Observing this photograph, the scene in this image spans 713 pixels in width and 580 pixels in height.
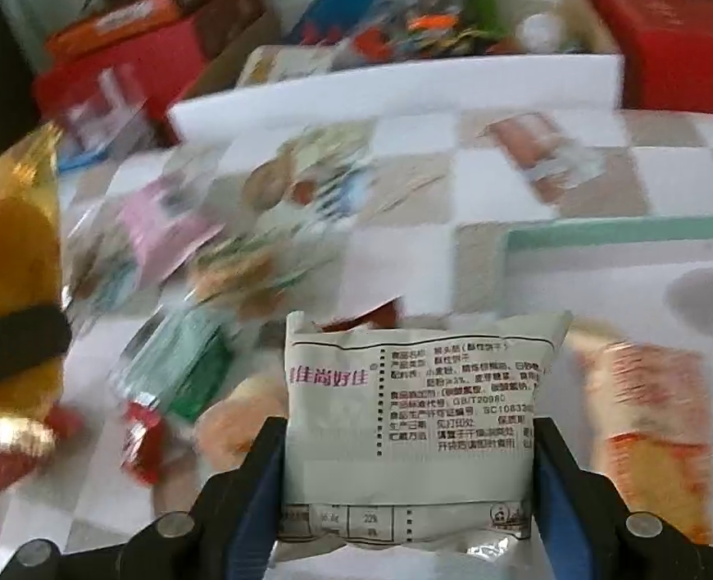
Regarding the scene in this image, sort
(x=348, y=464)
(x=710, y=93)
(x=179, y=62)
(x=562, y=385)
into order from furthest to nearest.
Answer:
1. (x=179, y=62)
2. (x=710, y=93)
3. (x=562, y=385)
4. (x=348, y=464)

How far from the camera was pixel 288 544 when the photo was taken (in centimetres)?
10.4

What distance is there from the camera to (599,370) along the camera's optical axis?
0.551 feet

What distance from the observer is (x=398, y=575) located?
0.567ft

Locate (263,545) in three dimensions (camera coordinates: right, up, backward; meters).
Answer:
(-0.019, -0.050, -0.090)

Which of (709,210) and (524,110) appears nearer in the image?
(709,210)

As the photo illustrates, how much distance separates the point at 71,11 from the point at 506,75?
0.765 metres

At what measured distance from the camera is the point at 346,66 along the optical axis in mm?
531

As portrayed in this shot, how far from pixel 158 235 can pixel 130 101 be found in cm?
37.5

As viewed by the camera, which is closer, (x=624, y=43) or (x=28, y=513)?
(x=28, y=513)

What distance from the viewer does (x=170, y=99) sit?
0.564 meters

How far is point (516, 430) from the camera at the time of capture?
103mm

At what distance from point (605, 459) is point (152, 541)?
138 millimetres

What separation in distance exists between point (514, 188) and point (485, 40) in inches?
12.17

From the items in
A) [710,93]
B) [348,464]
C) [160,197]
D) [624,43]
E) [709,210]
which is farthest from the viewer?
[624,43]

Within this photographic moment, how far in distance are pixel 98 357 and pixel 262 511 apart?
0.246 meters

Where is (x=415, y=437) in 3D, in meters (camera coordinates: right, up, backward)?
(0.013, -0.033, -0.108)

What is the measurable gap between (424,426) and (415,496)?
0.016 meters

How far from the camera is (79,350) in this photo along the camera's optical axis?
0.985 ft

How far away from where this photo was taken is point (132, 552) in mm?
71

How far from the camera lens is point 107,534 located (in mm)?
208

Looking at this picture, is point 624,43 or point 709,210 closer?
point 709,210

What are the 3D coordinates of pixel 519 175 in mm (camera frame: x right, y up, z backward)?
(104, 73, -305)
